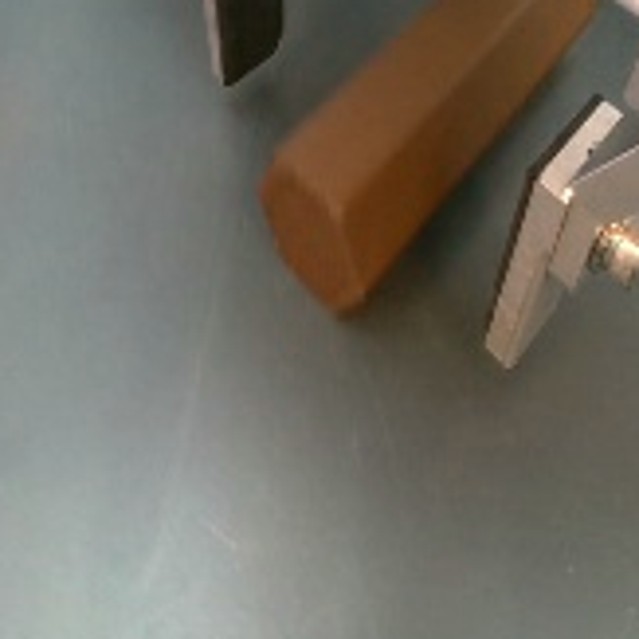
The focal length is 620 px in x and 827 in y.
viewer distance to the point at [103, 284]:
15 centimetres
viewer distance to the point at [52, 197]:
16 centimetres
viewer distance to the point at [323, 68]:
18 centimetres
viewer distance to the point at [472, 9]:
14 centimetres
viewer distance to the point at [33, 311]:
14 centimetres
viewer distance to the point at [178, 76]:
18 centimetres
